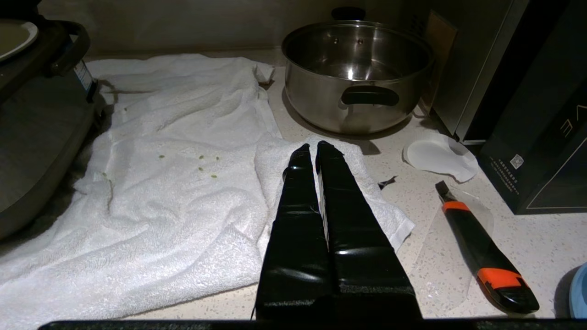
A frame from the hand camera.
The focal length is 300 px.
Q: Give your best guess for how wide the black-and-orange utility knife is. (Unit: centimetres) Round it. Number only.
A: 4
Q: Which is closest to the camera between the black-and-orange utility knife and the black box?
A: black-and-orange utility knife
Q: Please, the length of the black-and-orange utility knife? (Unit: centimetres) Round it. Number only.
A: 18
